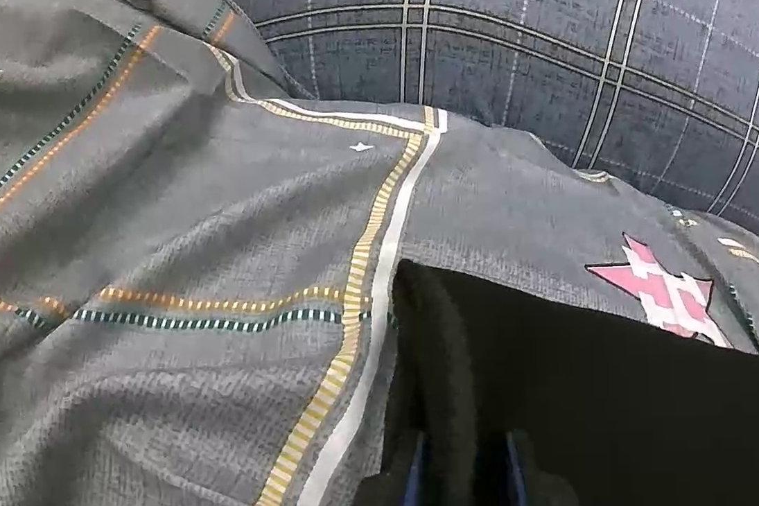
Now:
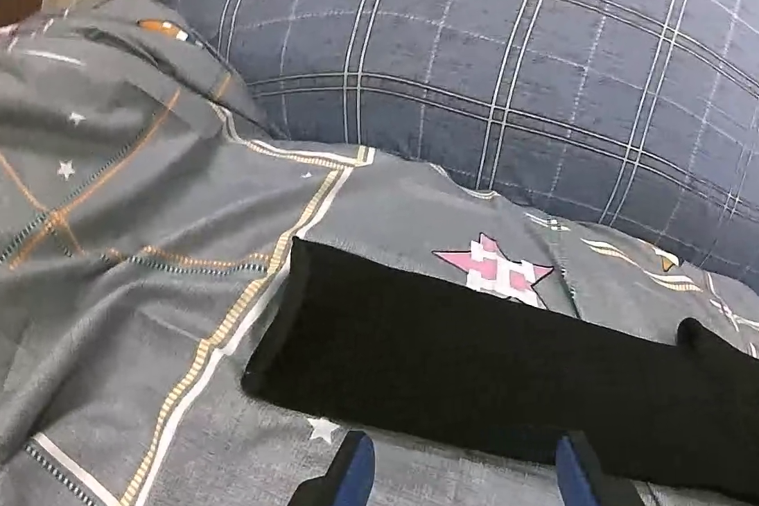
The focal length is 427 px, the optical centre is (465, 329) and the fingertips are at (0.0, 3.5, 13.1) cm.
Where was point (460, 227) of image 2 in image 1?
[597, 226]
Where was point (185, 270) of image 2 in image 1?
[181, 322]
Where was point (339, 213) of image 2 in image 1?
[433, 208]
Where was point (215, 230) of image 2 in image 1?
[231, 241]
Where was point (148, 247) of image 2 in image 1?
[112, 283]
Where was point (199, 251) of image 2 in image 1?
[205, 281]
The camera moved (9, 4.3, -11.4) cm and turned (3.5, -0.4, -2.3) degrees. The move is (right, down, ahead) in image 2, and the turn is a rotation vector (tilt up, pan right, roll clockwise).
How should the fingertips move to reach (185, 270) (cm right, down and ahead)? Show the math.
Match in image 1: (181, 322)
Lens distortion: too large to triangulate
Depth ≈ 24.0 cm
Right of the camera ≈ -18.8 cm
Down from the camera ≈ -4.0 cm
From the fingertips = (right, down, depth) - fingertips = (-18.8, -4.0, 24.0) - (0.0, 3.5, 13.1) = (-18.8, -7.5, 10.9) cm
If I closed now, would that point be between the fingertips? no
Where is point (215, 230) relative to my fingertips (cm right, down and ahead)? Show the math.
Match in image 1: (231, 241)
Lens distortion: too large to triangulate
Depth ≈ 26.6 cm
Right of the camera ≈ -18.2 cm
Down from the camera ≈ -7.2 cm
From the fingertips = (right, down, depth) - fingertips = (-18.2, -7.2, 26.6) - (0.0, 3.5, 13.1) = (-18.2, -10.7, 13.5) cm
If I closed now, would that point be between the fingertips? no
